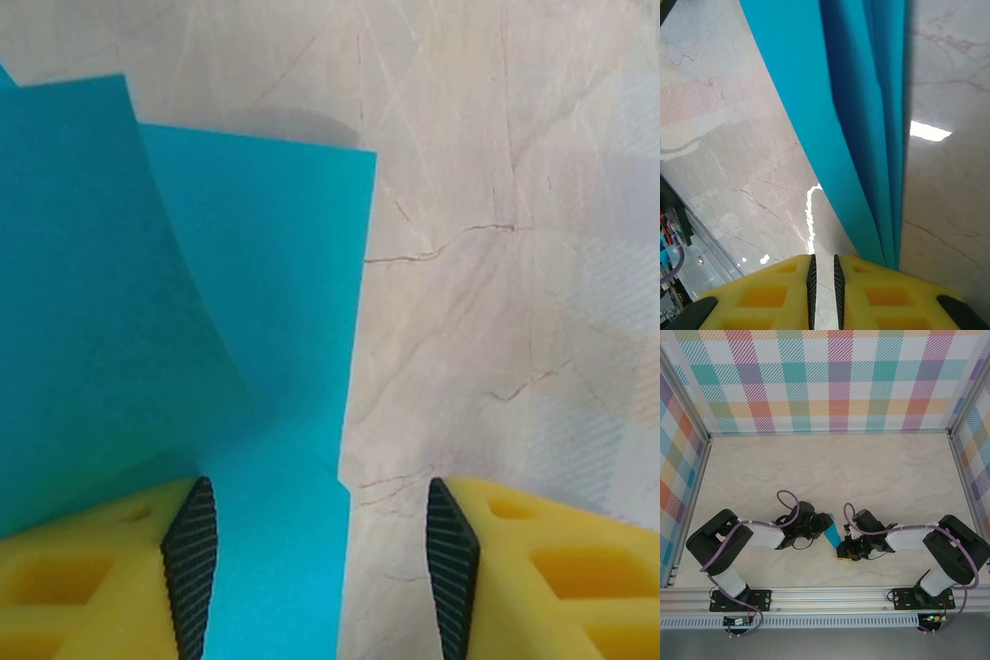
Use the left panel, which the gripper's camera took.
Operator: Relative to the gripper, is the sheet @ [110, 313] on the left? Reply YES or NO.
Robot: YES.
